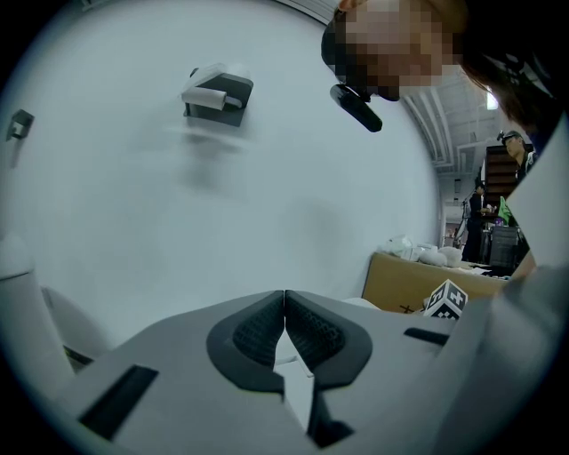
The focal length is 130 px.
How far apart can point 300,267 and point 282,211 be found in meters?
0.212

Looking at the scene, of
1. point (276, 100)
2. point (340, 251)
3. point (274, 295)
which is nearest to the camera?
point (274, 295)

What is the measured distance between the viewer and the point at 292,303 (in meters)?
0.094

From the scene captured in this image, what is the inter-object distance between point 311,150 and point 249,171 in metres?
0.247

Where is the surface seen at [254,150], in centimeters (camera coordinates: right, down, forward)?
(-9.5, -23.1, 37.5)

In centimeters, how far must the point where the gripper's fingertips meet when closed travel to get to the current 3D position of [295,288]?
40.5

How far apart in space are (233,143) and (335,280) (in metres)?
0.653

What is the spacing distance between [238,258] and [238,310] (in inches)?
13.06

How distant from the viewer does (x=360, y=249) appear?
61.3 cm

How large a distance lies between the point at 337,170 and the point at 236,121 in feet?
1.349

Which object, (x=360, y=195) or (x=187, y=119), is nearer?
(x=187, y=119)

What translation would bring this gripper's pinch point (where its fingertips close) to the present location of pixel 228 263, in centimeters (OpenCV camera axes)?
(-17.5, 5.7, 26.0)

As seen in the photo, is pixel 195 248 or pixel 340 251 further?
pixel 340 251

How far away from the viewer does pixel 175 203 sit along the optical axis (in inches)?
11.79

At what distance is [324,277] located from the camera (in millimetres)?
529

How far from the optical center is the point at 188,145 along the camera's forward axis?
11.62 inches

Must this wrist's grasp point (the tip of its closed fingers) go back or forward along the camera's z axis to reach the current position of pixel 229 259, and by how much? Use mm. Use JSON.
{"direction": "forward", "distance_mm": 261}

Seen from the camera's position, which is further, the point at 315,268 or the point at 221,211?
the point at 315,268

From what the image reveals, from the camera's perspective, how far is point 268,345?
0.080 m

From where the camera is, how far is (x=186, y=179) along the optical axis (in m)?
0.305

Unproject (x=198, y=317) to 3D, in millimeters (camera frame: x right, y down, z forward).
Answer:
(-48, 51, 58)

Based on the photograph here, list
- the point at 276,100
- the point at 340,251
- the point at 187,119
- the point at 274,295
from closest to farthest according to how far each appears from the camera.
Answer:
the point at 274,295
the point at 187,119
the point at 276,100
the point at 340,251

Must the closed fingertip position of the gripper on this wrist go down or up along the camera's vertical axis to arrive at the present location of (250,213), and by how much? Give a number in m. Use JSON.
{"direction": "up", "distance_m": 0.089}

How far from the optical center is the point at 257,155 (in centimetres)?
38.0

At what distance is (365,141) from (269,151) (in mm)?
557

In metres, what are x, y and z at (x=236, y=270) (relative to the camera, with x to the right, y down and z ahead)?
(-0.150, 0.135, 0.380)

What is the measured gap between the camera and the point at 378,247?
68.6 centimetres
